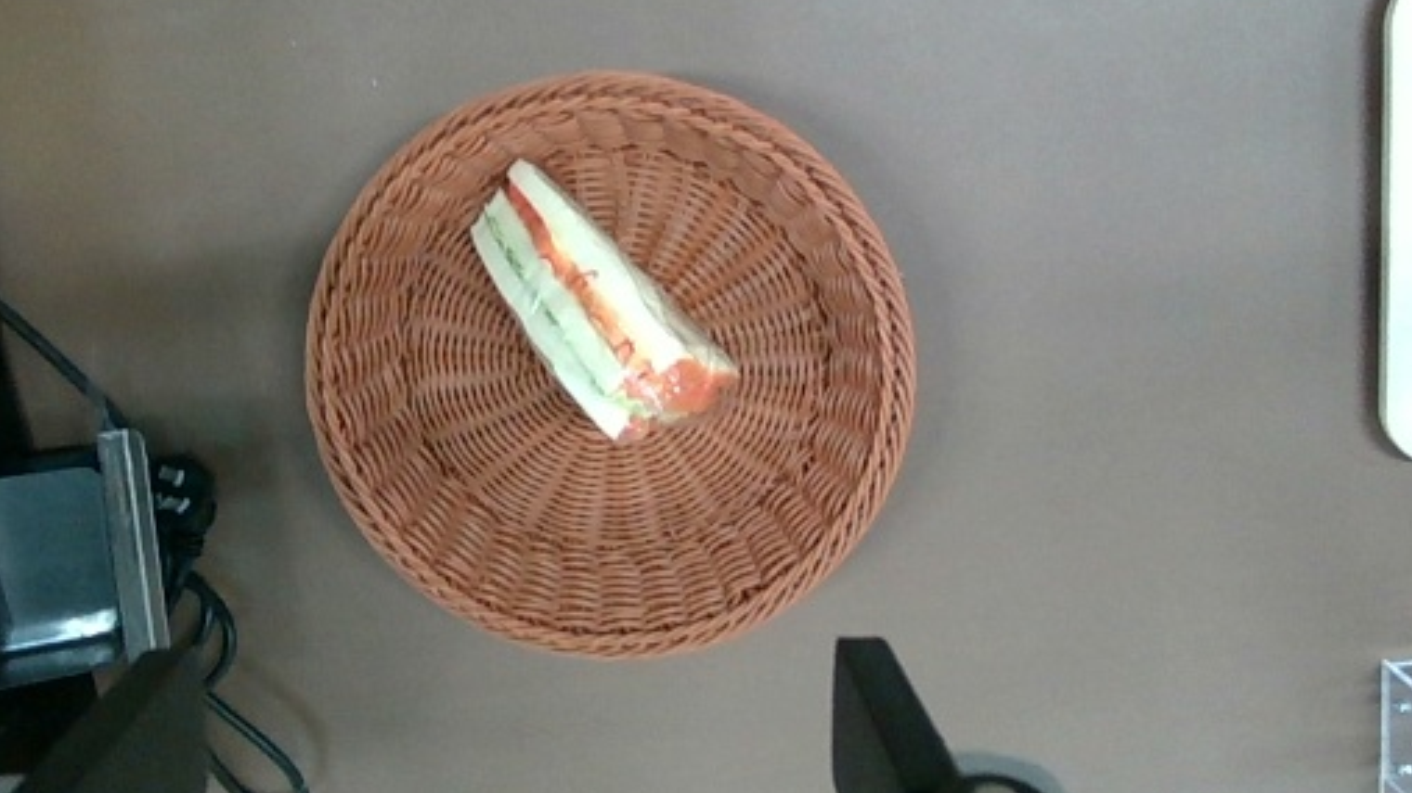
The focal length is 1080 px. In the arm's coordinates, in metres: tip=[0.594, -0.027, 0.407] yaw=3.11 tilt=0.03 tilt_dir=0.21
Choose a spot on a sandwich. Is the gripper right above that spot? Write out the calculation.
Sandwich: pixel (597, 304)
Spot straight below the gripper: (663, 261)
Error right in the picture ≈ -0.026 m
Error up in the picture ≈ -0.006 m
Picture right, in the arm's axes = (cos(yaw), sin(yaw)) = (cos(3.11), sin(3.11)) = (-1.000, 0.032)
Picture up, in the arm's axes = (-sin(yaw), cos(yaw)) = (-0.032, -1.000)
Move = error right × picture right + error up × picture up = -0.026 × (-1.000, 0.032) + (-0.006) × (-0.032, -1.000) = (0.026, 0.005) m
New position = tip + move = (0.594, -0.027) + (0.026, 0.005) = (0.620, -0.022) m
Length of the move = √(0.026² + 0.005²) = 0.026 m
Lined up (within 0.02 m)? 0.026 ≥ 0.02, so no
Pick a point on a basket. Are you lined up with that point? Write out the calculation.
Basket: pixel (441, 499)
Spot straight below the gripper: (663, 261)
Error right in the picture ≈ -0.118 m
Error up in the picture ≈ -0.126 m
Picture right, in the arm's axes = (cos(yaw), sin(yaw)) = (cos(3.11), sin(3.11)) = (-1.000, 0.032)
Picture up, in the arm's axes = (-sin(yaw), cos(yaw)) = (-0.032, -1.000)
Move = error right × picture right + error up × picture up = -0.118 × (-1.000, 0.032) + (-0.126) × (-0.032, -1.000) = (0.122, 0.122) m
New position = tip + move = (0.594, -0.027) + (0.122, 0.122) = (0.716, 0.095) m
Length of the move = √(0.122² + 0.122²) = 0.173 m
Lined up (within 0.02 m)? 0.173 ≥ 0.02, so no
